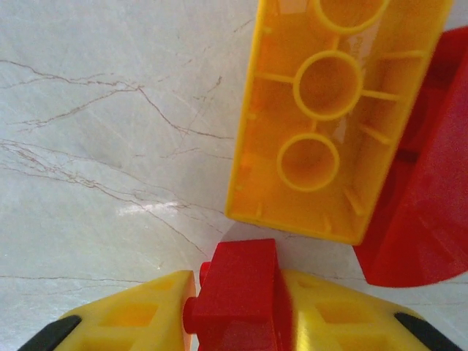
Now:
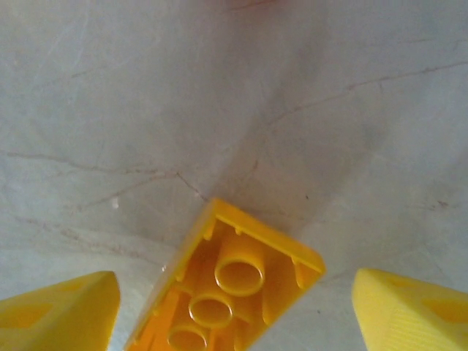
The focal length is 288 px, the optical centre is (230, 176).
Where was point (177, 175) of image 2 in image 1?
[138, 89]
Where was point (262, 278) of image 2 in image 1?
moved
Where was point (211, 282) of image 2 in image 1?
moved
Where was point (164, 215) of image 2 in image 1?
[123, 137]
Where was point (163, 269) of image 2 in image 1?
[119, 203]
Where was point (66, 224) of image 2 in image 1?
[24, 143]
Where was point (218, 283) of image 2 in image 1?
moved
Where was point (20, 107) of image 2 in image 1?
out of view
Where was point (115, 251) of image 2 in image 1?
[72, 178]
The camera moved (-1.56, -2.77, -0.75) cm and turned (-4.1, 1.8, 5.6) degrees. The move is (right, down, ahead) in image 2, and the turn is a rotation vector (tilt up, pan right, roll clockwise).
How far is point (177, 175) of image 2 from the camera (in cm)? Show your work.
Same point in image 1: (138, 89)
Lens distortion: small
With the camera's turn undone = (138, 89) rotated by (4.1, -1.8, -5.6) degrees = (116, 75)
Parallax in y = 75 - 175 = -100 px
Pixels from centre = 75 - 176 = -101 px
Depth = (focal length * move down - pixels from centre * move ahead) / parallax = (288 * (-2.77) - (-101) * (-0.75)) / (-100) = (-797.76 - 75.75) / (-100) = -873.51 / (-100) = 8.7 cm
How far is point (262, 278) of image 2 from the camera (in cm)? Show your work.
Same point in image 1: it moved, so can't triangulate
Depth by eye ~ 7.4 cm
